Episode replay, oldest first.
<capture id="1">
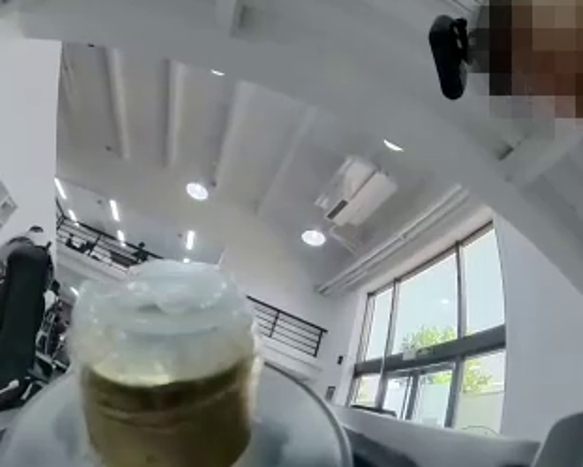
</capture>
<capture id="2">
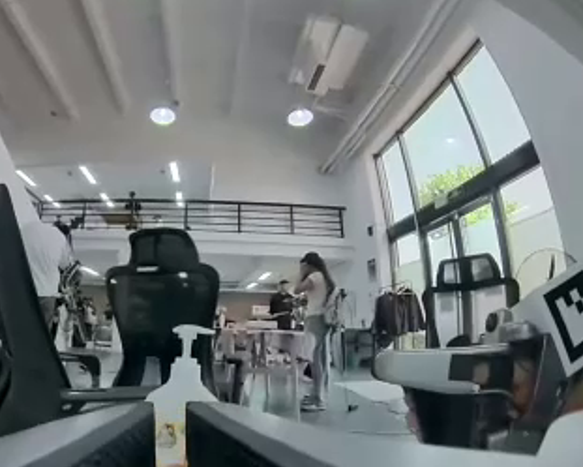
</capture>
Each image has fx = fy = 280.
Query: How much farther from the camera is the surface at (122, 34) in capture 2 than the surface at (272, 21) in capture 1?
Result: 9.6 ft
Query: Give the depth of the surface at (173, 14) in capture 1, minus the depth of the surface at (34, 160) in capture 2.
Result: -12.9 ft
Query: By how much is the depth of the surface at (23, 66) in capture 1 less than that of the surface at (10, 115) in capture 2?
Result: 8.9 ft
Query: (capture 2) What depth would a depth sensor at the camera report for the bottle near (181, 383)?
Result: ~0.9 ft
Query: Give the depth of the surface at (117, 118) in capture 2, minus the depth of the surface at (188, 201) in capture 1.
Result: -4.7 ft
